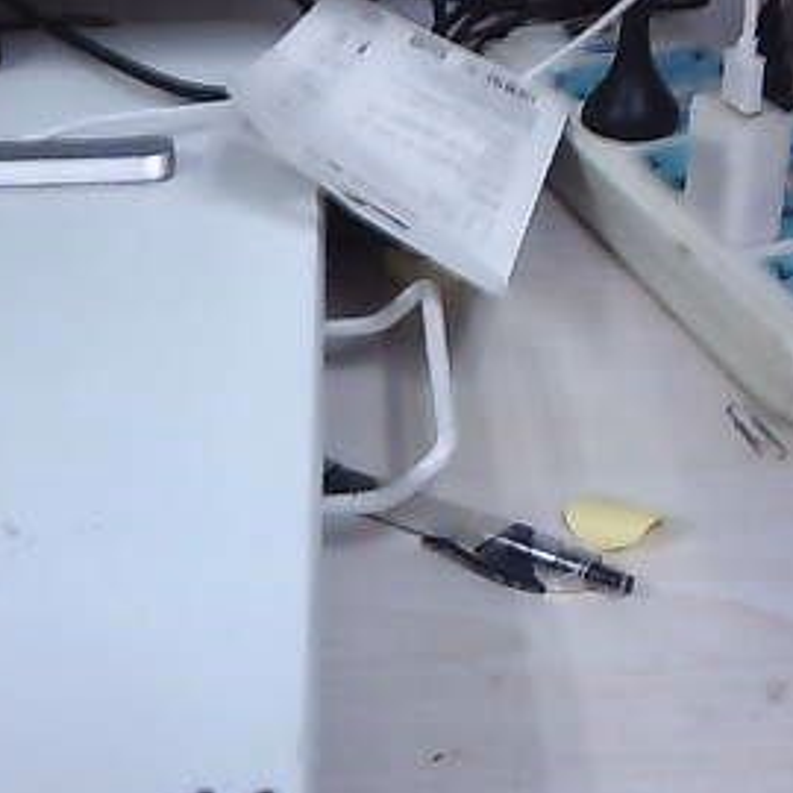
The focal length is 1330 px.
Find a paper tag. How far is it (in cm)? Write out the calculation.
Pixel: (424, 136)
Opposite edges: (270, 50), (535, 201)
Apparent span = √((535 − 270)² + (201 − 50)²) = 305 px
Real span ≈ 10.4 cm
Distance = focal length × real span / apparent span = 1330 × 10.4 / 305 = 45.4 cm
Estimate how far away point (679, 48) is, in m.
0.54
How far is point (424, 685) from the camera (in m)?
0.32
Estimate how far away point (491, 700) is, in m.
0.31
